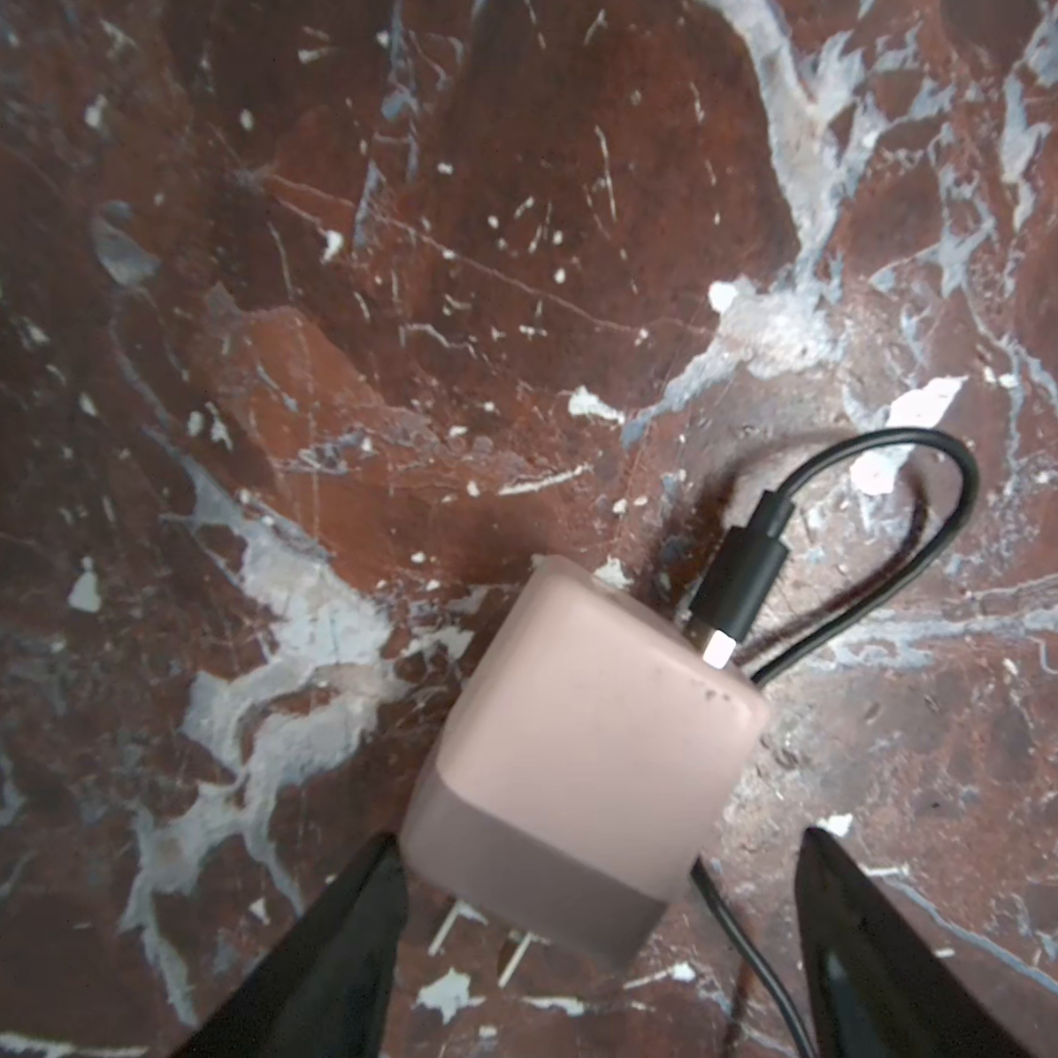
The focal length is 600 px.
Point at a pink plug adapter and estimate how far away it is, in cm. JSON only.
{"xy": [576, 783], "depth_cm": 8.7}
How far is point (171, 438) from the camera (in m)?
0.098
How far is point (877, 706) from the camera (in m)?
0.118
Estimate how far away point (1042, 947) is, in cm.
13.0
